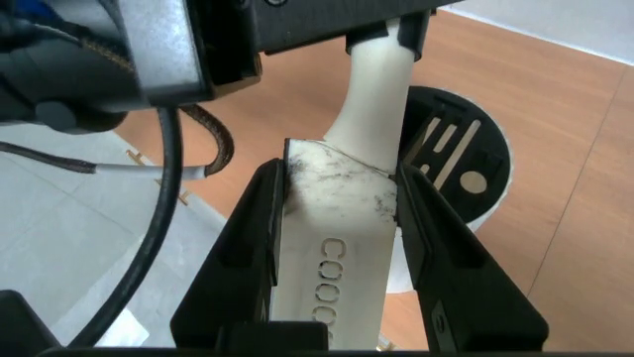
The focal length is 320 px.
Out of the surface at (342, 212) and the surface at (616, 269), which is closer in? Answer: surface at (342, 212)
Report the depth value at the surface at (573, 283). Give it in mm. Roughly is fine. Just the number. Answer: 411
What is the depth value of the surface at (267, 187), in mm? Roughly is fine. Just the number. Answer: 109
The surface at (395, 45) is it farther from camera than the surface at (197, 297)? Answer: Yes.
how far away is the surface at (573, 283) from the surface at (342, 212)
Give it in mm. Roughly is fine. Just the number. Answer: 451
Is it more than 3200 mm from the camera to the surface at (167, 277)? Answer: No.
